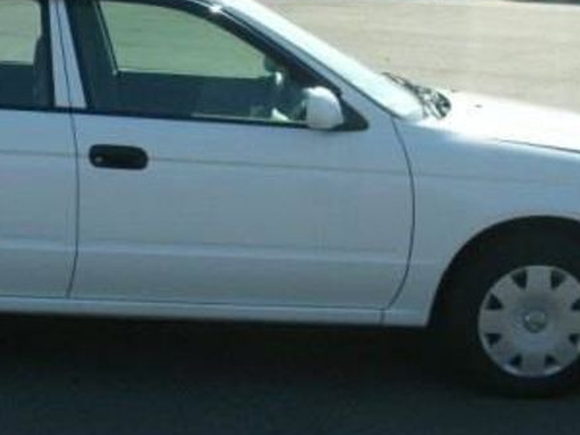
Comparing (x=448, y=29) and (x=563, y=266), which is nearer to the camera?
(x=563, y=266)

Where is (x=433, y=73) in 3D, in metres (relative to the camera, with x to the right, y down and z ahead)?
(1.64, -1.66, 18.55)

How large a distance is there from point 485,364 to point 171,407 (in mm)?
1234

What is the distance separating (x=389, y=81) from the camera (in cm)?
681

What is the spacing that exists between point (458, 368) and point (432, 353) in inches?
20.6

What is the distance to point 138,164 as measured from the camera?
601cm

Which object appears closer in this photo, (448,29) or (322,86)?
(322,86)

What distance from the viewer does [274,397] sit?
6.27 metres

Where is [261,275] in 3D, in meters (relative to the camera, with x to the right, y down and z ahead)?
(-0.11, 0.22, 6.14)

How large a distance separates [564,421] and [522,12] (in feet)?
93.5

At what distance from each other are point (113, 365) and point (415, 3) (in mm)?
29845

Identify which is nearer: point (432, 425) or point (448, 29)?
point (432, 425)

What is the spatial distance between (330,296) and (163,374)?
0.79 meters

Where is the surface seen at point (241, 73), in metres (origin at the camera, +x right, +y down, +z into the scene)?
(-0.19, -0.57, 6.31)

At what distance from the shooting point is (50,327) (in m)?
7.09

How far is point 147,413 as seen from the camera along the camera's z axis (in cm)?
599

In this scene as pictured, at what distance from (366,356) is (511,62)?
565 inches

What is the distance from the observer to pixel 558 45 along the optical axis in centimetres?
2453

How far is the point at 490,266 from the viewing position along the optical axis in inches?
245

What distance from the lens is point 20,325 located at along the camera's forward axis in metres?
7.09

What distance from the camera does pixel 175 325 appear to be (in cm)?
724
